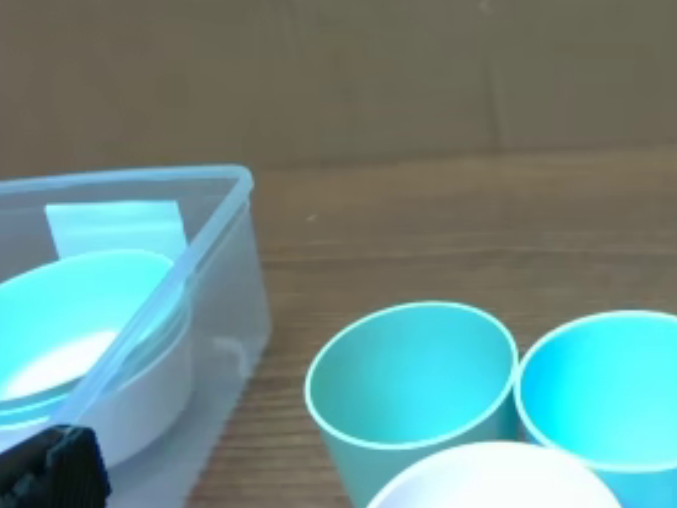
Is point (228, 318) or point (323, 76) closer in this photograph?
point (228, 318)

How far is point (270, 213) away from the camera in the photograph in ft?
2.03

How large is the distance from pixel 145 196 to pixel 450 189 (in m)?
0.23

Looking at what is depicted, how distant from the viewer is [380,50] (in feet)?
1.99

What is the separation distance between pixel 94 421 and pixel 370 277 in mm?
242

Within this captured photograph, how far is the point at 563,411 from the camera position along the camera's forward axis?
29.0 centimetres

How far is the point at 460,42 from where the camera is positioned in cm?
58.2

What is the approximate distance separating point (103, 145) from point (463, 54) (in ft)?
1.10

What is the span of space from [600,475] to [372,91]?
0.45 m

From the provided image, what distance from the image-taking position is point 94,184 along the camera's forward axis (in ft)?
1.51

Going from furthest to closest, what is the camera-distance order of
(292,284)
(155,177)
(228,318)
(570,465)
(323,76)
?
(323,76)
(292,284)
(155,177)
(228,318)
(570,465)

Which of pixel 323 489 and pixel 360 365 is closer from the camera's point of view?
pixel 360 365

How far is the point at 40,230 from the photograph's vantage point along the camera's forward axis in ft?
1.59

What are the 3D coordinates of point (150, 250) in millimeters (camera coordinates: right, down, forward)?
(-103, -3, 471)

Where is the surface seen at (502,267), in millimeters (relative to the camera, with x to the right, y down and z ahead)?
(102, 8, 484)

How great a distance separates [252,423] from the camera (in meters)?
0.41

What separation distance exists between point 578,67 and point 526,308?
0.725ft

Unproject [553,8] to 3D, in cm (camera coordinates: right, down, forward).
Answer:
(15.5, -17.8, 54.6)

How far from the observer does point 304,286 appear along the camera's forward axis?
1.690ft

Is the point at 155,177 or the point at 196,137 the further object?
the point at 196,137

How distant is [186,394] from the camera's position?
0.37 metres

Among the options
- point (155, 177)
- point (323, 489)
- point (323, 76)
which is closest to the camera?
point (323, 489)
